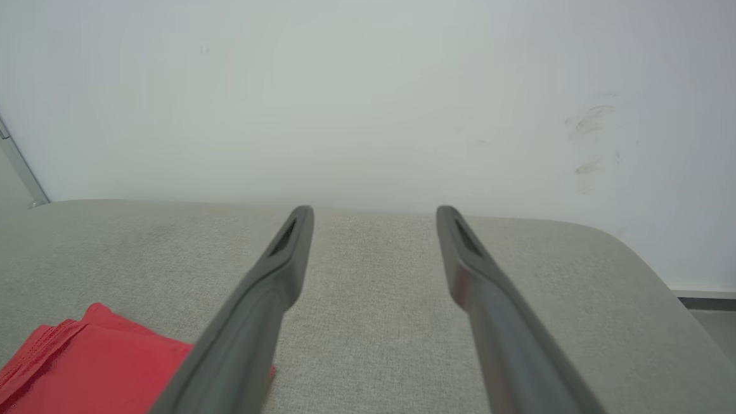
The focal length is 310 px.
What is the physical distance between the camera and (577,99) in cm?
54.8

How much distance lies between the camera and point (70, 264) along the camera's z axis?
41.6 cm

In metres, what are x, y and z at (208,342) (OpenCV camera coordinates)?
(-0.032, 0.028, 0.063)

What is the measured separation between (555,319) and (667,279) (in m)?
0.656

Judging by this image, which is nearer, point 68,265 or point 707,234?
point 68,265

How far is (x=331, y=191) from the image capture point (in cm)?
71.6

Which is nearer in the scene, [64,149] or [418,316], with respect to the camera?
[418,316]

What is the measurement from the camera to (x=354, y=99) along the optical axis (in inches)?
23.81

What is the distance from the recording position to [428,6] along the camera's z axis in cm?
51.0

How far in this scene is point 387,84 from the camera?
583 millimetres

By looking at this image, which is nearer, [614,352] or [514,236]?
[614,352]

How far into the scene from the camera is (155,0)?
1.860ft

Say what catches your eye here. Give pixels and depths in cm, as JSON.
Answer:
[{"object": "garment", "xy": [81, 372], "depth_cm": 26.5}]

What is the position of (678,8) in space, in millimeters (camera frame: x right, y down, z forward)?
(508, -323, 459)

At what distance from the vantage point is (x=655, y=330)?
30.9cm

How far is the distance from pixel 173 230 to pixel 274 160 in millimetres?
274

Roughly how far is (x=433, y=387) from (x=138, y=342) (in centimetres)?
27.6

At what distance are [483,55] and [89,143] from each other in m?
0.943
